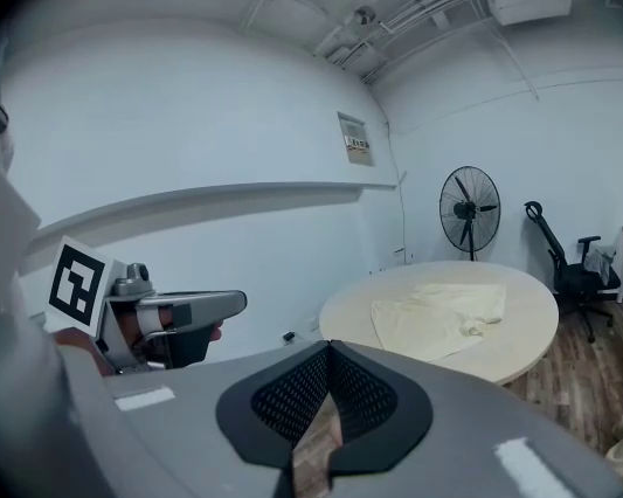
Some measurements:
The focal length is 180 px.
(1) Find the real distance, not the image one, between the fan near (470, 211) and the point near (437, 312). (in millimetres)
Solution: 1317 mm
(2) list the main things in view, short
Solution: round table, cream cloth, black fan, office chair, grippers, square tag
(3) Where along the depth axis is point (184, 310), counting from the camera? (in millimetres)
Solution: 136 mm
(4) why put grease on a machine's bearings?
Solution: It cuts friction and wear between the moving parts.
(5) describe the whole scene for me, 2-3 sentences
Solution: A wrist or hand-held gripper camera looks into a white-walled room with a round, light-coloured table holding a rumpled cream cloth. A black fan and a black office chair are by the far wall, over a wood-look floor. On the left, a second gripper device has a black-and-white square tag on it.
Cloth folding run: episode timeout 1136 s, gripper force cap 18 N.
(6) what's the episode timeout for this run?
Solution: 1136 s
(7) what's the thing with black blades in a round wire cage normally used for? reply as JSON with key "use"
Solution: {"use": "moving air to cool or ventilate a room"}
